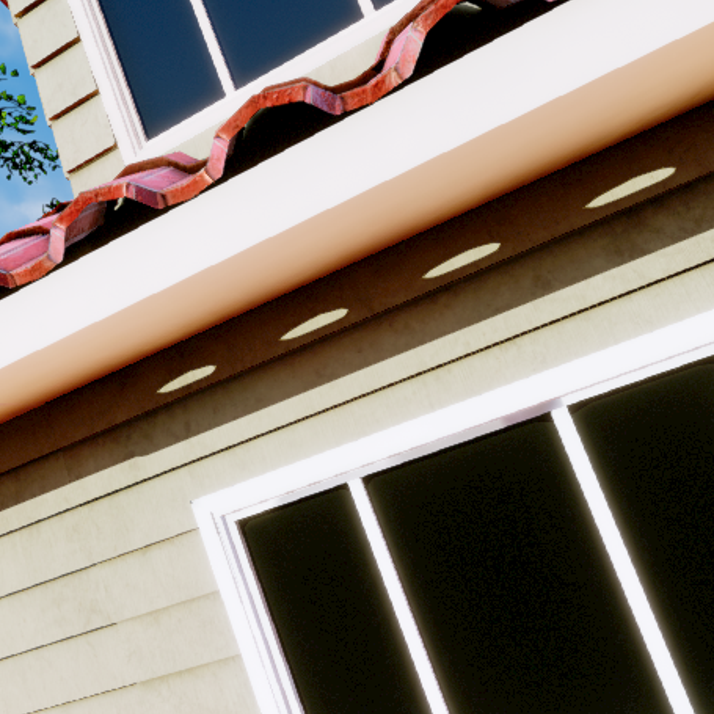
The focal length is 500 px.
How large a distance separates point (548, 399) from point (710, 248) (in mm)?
646

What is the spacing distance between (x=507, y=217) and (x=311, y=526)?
1292mm

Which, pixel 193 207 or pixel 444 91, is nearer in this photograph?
pixel 444 91

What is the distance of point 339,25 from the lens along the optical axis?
6.53 ft

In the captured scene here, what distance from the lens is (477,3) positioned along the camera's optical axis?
5.45 ft

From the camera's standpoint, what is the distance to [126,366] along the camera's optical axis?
1.98 meters

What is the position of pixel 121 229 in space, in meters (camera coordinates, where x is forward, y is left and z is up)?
(2.02, 0.96, 0.51)

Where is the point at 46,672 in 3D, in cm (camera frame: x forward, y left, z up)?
(191, 131, -133)

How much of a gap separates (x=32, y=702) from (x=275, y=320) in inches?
75.4

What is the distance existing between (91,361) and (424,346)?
3.93ft

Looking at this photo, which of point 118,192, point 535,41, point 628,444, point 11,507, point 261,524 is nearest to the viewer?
point 535,41

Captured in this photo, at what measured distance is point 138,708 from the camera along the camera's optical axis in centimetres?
183

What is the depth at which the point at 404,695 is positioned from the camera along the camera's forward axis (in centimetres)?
173

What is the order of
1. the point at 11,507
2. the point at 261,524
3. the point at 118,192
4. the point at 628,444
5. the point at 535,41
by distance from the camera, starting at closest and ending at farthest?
the point at 535,41
the point at 118,192
the point at 628,444
the point at 261,524
the point at 11,507

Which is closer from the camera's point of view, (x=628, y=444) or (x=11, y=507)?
(x=628, y=444)

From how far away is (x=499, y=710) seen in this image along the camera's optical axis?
1.67 m

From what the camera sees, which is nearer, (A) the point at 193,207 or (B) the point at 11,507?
(A) the point at 193,207

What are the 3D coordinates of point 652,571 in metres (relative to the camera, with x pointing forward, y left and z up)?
(1.64, -0.95, -0.70)

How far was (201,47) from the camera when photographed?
2.08 m

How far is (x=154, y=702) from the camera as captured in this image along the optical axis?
182 centimetres

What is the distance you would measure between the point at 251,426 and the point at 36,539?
3.60 feet

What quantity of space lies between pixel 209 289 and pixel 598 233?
126cm

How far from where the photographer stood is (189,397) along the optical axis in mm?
1921
